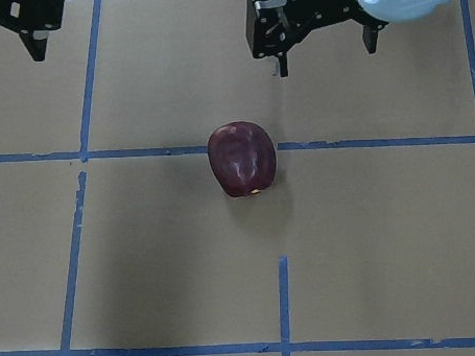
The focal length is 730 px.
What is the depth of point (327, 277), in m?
0.816
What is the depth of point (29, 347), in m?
0.801
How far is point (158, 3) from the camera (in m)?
0.984
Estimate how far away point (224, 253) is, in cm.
83.2
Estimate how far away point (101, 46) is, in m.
0.957
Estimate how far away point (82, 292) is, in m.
0.823
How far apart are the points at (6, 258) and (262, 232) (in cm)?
29.7
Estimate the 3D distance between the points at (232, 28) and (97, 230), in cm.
31.3
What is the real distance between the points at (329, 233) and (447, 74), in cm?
25.5
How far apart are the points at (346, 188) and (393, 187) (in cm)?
5.5
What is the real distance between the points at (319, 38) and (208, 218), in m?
0.280
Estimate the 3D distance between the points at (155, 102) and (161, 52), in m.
0.075
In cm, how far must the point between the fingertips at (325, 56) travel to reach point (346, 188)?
18.9
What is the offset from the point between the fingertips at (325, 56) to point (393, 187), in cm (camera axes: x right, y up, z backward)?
9.0, -13.6, -12.2
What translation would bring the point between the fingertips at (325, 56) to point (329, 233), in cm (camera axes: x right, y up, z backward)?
1.3, -18.8, -10.1
